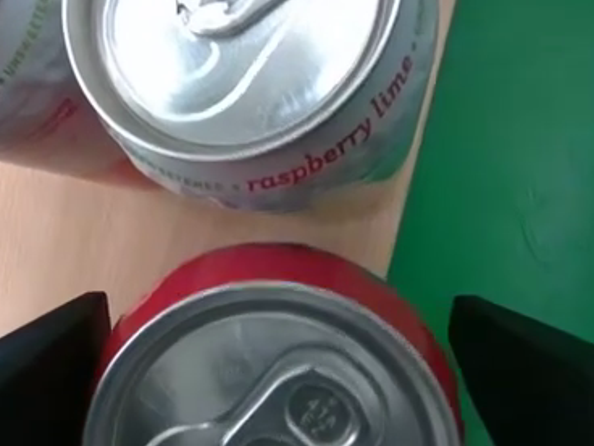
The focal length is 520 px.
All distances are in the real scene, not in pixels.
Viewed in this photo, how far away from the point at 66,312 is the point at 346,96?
0.061 m

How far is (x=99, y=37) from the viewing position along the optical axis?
8.1 cm

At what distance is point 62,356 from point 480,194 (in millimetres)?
190

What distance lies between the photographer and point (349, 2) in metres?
0.073

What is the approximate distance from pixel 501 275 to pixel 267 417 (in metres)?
0.171

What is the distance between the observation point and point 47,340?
76 millimetres

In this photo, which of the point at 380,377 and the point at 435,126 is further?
the point at 435,126

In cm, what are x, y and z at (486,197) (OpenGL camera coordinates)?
(7.8, 1.0, -22.8)

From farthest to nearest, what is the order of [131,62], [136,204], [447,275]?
[447,275]
[136,204]
[131,62]

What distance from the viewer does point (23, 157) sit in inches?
4.67

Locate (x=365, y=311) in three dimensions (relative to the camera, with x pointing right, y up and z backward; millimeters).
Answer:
(10, -13, -80)

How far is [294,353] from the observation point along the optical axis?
8.0 centimetres

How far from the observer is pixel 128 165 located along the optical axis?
0.155 m

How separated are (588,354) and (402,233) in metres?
0.151

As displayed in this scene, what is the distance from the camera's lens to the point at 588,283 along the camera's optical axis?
221mm

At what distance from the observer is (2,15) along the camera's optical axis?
0.087 m

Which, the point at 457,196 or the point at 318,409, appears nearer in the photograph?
the point at 318,409

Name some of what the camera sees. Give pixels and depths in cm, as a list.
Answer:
- upright red can [270, 399]: 7.8 cm
